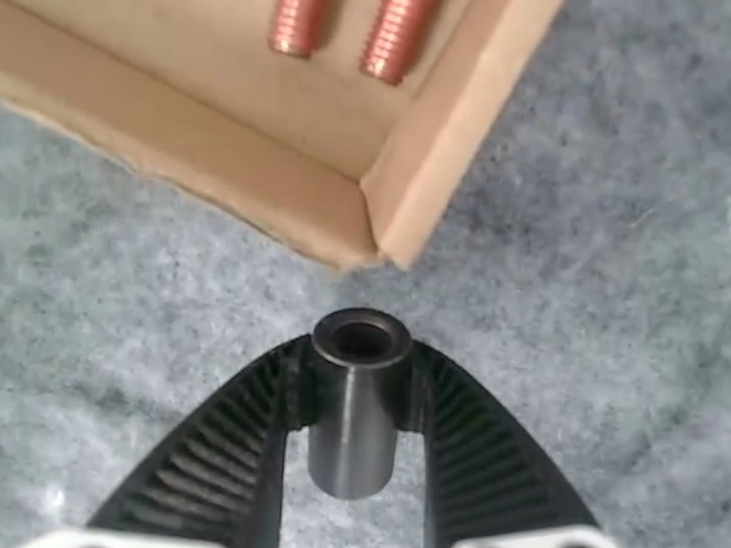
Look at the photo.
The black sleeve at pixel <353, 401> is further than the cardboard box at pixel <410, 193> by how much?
2.3 cm.

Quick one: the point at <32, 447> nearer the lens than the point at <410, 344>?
No.

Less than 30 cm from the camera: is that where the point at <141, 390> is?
Yes.

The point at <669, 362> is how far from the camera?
13.2 cm.

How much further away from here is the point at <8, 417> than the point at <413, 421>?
2.9 cm.

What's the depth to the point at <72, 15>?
11.9 cm.

